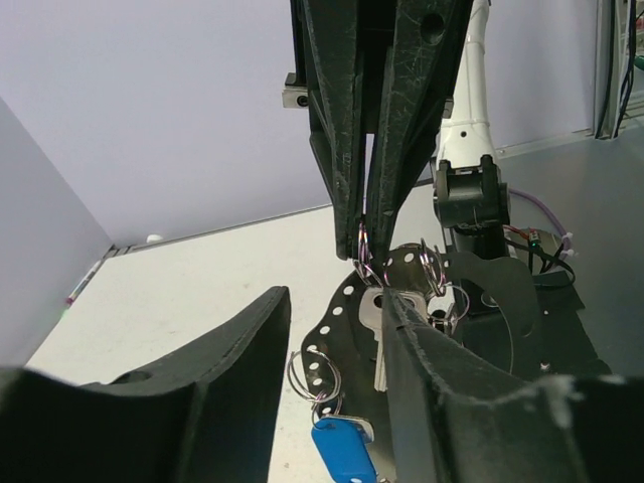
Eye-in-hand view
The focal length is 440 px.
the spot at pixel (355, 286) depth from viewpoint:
0.16 m.
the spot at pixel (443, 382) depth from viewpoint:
0.07 m.
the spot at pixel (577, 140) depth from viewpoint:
0.73 m.
